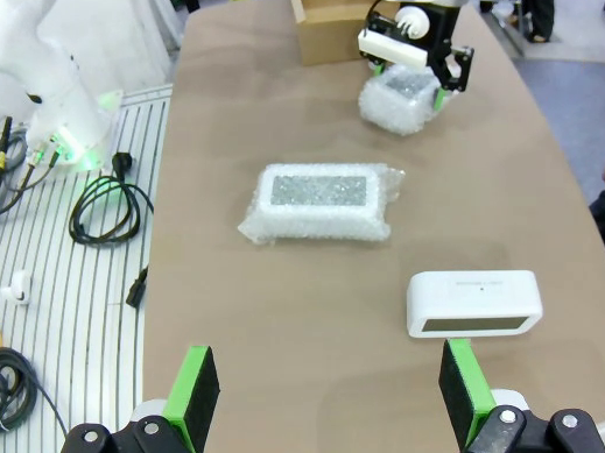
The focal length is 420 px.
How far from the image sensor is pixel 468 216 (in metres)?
0.508

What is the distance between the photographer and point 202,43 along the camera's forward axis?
752mm

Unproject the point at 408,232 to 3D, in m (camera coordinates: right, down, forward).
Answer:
(0.128, 0.007, 0.505)

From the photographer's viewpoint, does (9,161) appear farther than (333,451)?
Yes

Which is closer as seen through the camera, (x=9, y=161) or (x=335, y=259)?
(x=335, y=259)

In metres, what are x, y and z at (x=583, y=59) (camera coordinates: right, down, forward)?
(1.697, -1.031, 2.049)

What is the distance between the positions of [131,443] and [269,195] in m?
0.407

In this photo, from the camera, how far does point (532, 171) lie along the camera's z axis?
0.533 metres

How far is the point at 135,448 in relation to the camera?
0.290 ft

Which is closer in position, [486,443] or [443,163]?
[486,443]

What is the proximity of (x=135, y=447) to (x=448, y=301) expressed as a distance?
345 mm

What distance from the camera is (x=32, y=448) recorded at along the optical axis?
522 millimetres

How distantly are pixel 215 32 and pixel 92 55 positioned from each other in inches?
52.80

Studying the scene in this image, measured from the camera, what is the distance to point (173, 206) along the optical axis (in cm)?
56.1

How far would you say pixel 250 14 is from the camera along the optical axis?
79.2 centimetres

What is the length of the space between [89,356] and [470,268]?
0.578m

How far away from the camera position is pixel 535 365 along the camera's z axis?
0.404 metres

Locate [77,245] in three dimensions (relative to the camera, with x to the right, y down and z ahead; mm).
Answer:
(-416, 33, 711)

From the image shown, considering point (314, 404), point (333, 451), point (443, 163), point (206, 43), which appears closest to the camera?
point (333, 451)

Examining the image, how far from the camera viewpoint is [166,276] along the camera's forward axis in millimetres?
508

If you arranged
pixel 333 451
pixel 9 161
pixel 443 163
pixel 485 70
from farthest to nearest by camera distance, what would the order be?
pixel 9 161
pixel 485 70
pixel 443 163
pixel 333 451

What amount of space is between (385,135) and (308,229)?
202 mm

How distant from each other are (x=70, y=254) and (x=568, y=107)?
223.8 centimetres
